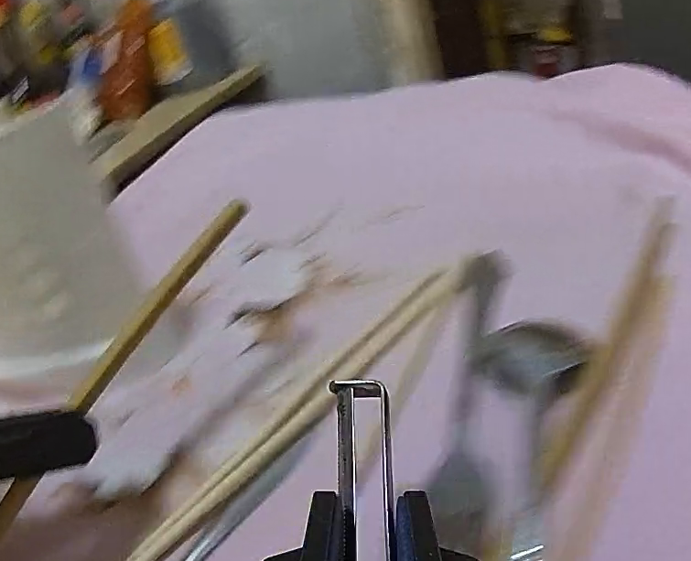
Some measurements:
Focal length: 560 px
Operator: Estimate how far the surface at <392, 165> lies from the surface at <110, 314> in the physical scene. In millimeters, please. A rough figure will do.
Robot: About 205 millimetres.
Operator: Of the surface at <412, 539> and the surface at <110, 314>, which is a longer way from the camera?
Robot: The surface at <110, 314>.
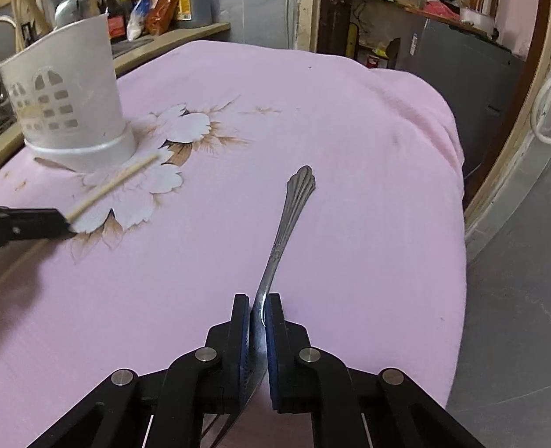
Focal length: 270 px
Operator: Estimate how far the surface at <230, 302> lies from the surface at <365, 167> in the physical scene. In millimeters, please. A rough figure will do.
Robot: About 144 millimetres.
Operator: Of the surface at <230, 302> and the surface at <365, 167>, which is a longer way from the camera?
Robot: The surface at <365, 167>.
